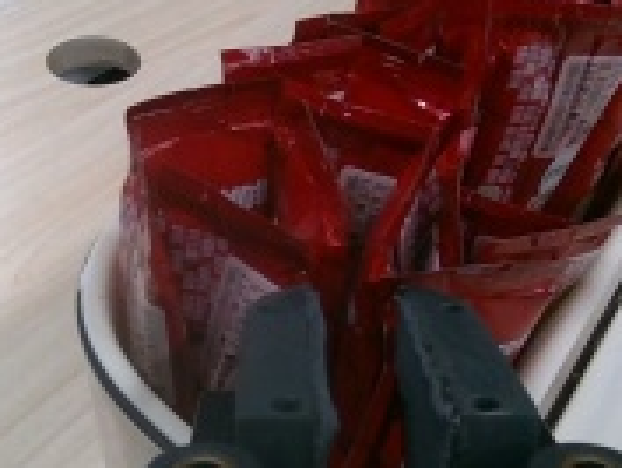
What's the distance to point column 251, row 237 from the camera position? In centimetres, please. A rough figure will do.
It's about 11 centimetres away.
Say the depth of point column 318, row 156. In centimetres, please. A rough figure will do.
Depth: 12 centimetres.
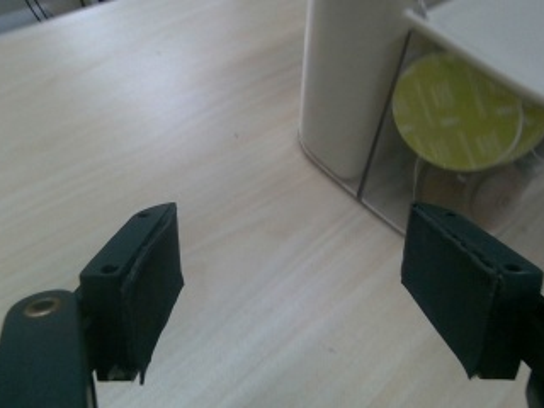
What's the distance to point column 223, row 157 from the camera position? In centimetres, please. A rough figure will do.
It's about 26 centimetres away.
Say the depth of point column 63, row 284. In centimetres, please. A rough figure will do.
Depth: 20 centimetres.
